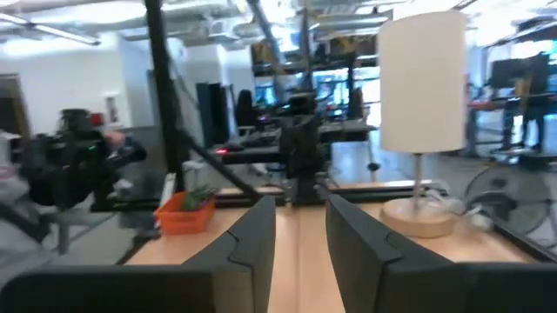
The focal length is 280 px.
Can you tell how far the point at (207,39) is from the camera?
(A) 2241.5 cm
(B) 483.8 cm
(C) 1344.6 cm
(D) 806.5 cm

(B) 483.8 cm

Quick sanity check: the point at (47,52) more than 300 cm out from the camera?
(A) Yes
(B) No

(A) Yes

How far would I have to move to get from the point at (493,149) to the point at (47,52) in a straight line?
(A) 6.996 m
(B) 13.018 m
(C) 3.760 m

(A) 6.996 m

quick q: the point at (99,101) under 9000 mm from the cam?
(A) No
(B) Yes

(B) Yes

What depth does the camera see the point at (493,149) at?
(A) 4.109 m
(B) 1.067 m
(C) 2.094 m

(A) 4.109 m

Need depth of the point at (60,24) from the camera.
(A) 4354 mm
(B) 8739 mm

(A) 4354 mm

